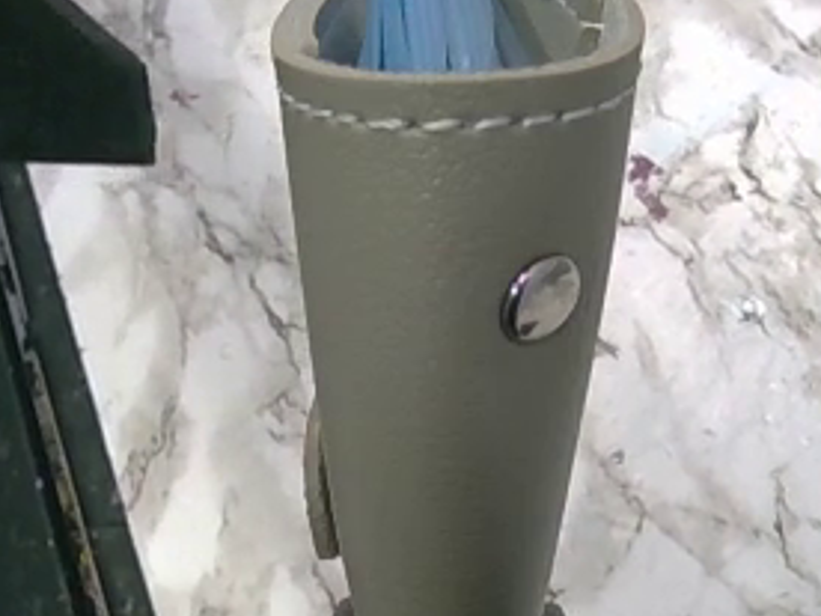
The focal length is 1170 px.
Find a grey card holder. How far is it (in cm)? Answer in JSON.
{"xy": [453, 197], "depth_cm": 7.3}
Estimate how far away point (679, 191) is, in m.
0.348
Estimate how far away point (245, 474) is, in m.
0.386
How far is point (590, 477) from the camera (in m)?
0.334
